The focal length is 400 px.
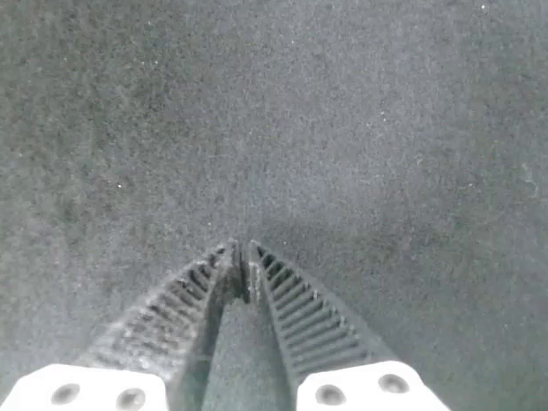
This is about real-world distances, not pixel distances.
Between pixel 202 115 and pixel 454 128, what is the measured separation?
99 millimetres

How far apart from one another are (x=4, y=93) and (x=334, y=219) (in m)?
0.137

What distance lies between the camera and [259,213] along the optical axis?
15.6 centimetres

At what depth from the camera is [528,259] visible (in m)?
0.157

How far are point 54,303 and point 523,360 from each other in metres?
0.178

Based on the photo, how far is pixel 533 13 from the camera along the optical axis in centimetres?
15.5

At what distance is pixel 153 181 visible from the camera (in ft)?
0.506

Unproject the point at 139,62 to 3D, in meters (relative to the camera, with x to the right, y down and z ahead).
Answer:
(-0.053, -0.056, 0.156)

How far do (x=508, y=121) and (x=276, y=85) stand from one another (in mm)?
93

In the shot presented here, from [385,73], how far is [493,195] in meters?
0.064

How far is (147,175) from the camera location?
154mm

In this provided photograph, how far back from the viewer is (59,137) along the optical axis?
153 millimetres

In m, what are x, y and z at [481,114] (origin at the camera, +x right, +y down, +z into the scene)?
(0.082, -0.036, 0.161)

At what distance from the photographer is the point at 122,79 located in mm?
155

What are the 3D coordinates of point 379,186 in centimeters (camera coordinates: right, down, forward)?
(4.1, -0.8, 15.9)

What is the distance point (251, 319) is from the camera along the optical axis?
14.4 cm

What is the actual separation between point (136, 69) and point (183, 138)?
0.033 meters

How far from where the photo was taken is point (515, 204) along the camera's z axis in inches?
6.25
